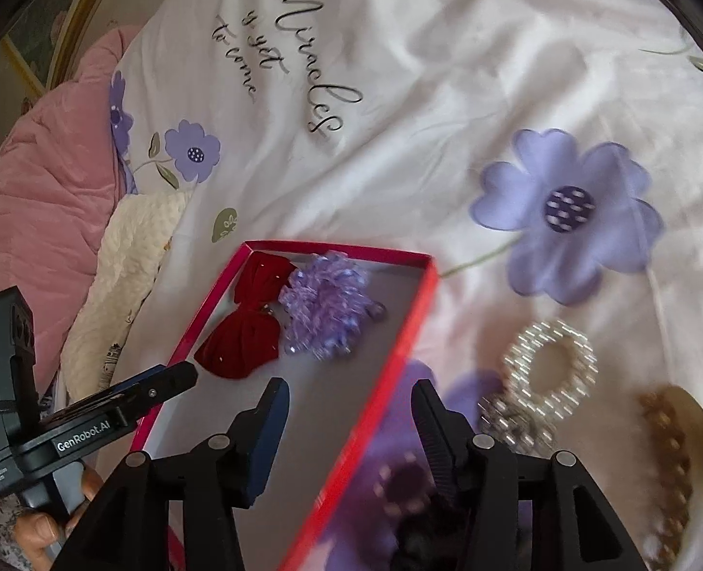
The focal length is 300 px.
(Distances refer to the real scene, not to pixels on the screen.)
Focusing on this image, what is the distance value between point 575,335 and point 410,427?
116 mm

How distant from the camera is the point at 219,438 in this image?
74 mm

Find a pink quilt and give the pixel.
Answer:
[32, 209]

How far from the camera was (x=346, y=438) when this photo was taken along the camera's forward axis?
0.167 meters

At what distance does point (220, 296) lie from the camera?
11.52 inches

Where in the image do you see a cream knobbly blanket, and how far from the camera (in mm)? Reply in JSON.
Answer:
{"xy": [133, 257], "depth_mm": 439}

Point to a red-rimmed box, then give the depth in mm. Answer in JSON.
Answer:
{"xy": [389, 363], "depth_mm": 158}

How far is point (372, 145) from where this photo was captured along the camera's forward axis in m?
0.275

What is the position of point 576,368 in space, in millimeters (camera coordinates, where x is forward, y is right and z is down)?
(129, 129, 44)

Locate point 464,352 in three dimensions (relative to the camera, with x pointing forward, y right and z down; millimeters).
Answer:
(178, 73, 42)

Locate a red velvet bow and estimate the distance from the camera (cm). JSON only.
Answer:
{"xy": [245, 325], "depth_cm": 24.4}

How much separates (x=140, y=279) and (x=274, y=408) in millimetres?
476

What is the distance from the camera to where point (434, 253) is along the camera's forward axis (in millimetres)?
216

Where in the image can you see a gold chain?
(669, 460)

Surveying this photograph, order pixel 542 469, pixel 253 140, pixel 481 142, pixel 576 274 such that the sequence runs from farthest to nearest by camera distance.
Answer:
pixel 253 140 → pixel 481 142 → pixel 576 274 → pixel 542 469

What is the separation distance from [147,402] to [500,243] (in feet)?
0.851

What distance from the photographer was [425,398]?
0.324ft

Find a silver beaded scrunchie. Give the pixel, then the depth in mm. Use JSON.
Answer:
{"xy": [554, 363], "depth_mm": 140}

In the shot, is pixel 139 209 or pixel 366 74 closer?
pixel 366 74

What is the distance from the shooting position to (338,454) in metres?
0.162

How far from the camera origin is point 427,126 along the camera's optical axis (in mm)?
251

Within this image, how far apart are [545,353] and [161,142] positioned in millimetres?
649

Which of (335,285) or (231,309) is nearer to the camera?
(335,285)
